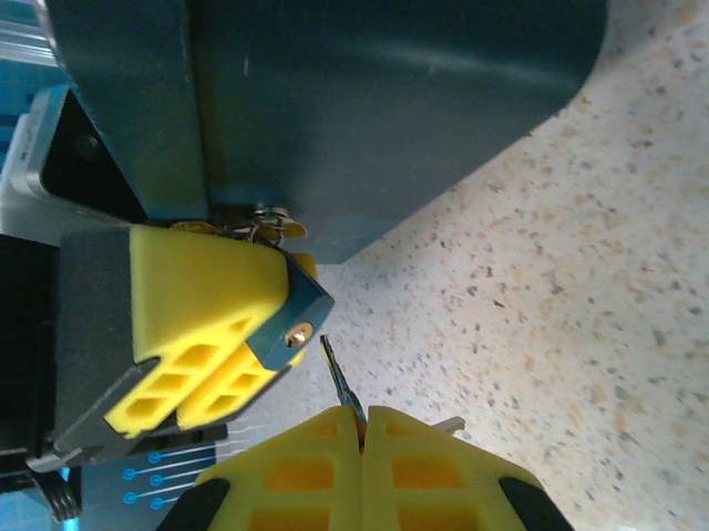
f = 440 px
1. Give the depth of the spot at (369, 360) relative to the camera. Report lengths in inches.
It's 8.0 inches away.
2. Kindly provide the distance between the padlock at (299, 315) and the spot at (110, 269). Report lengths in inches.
Roughly 1.9 inches.
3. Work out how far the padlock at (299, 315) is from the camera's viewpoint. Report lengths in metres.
Maybe 0.107 metres.
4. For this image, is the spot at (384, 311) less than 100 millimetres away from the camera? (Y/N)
N
